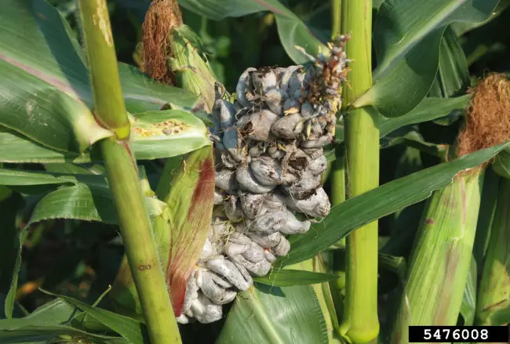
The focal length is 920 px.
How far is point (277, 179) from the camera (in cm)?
62.4
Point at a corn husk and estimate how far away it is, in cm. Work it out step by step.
Location: (175, 227)
Endpoints: (140, 313), (209, 146)
Size in pixels = √((209 − 140)² + (313 − 146)²) = 181 px
Physical size ≈ 13.0 cm
Distance from the camera = focal length × physical size ÷ size in pixels = 920 × 13.0 ÷ 181 = 66.1 cm
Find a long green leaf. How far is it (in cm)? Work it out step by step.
Location: (423, 113)
Endpoints: (379, 128), (470, 97)
Size in pixels = √((470 − 379)² + (128 − 97)²) = 96 px
Physical size ≈ 8.6 cm
Distance from the camera = focal length × physical size ÷ size in pixels = 920 × 8.6 ÷ 96 = 82.4 cm
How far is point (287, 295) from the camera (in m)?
0.744
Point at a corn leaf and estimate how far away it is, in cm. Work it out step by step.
Location: (294, 277)
Endpoints: (253, 279), (336, 277)
Size in pixels = √((336 − 253)² + (279 − 277)²) = 83 px
Physical size ≈ 6.4 cm
Distance from the camera = focal length × physical size ÷ size in pixels = 920 × 6.4 ÷ 83 = 70.9 cm
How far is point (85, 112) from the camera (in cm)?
56.8
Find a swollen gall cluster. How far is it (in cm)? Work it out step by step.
Location: (265, 175)
Endpoints: (206, 320), (340, 36)
Size in pixels = √((340 − 206)² + (320 − 36)²) = 314 px
Physical size ≈ 21.8 cm
Distance from the camera = focal length × physical size ÷ size in pixels = 920 × 21.8 ÷ 314 = 63.9 cm
